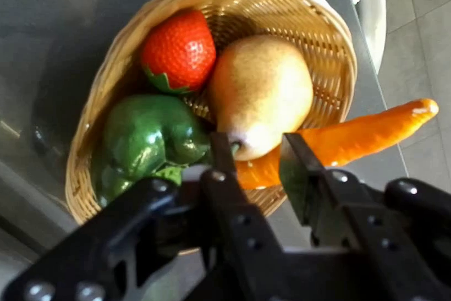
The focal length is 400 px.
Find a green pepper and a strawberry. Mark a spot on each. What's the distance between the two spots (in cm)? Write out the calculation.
Green pepper: pixel (152, 137), depth ≈ 20.7 cm
Strawberry: pixel (180, 52), depth ≈ 21.0 cm
Difference in the image plane ≈ 4.6 cm
Depth difference = 21.0 − 20.7 = 0.3 cm
Total distance = √(difference in the image plane² + depth difference²) = √(4.6² + 0.3²) = 4.6 cm
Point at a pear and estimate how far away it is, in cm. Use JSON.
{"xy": [265, 86], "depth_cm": 20.9}
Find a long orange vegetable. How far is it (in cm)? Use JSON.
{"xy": [367, 131], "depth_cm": 19.9}
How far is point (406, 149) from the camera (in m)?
1.759
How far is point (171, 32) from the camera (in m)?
0.208
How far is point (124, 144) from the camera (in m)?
0.206
